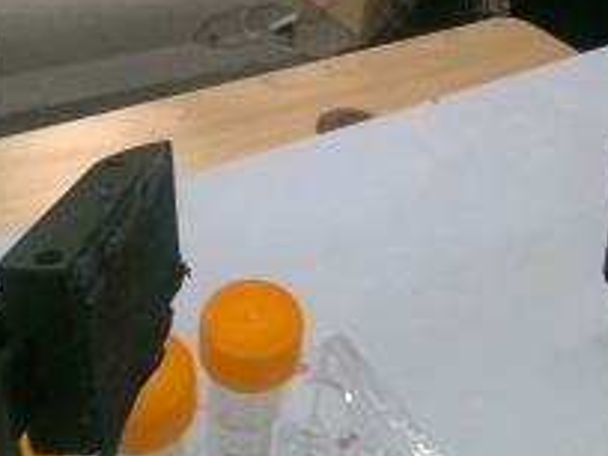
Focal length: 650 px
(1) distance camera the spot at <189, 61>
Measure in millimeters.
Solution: In camera coordinates, the spot at <189, 61> has a depth of 1744 mm.
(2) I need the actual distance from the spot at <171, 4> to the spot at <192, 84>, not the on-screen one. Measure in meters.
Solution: The vector from the spot at <171, 4> to the spot at <192, 84> has a length of 0.478 m.
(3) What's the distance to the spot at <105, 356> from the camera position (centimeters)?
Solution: Looking through the camera, the spot at <105, 356> is about 7.5 cm away.
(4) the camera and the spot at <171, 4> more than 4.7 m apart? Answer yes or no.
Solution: No
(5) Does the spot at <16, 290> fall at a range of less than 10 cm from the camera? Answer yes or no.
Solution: Yes
